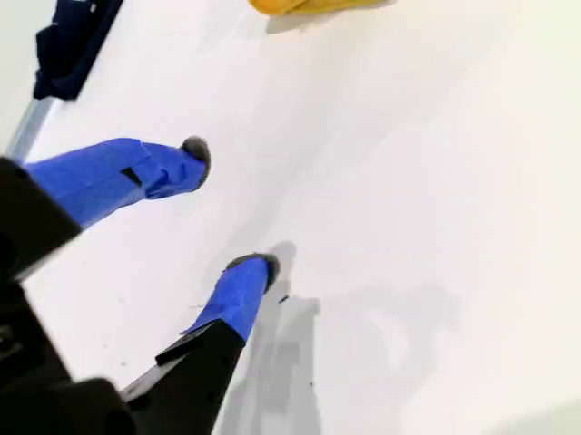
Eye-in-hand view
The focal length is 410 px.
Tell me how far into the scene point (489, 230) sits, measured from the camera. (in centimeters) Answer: 12.7
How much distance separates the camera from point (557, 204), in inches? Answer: 4.6
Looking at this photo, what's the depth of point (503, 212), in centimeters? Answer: 12.5
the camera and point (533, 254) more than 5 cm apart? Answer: Yes
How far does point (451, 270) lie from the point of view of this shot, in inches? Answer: 5.2
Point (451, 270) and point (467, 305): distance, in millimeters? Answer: 12
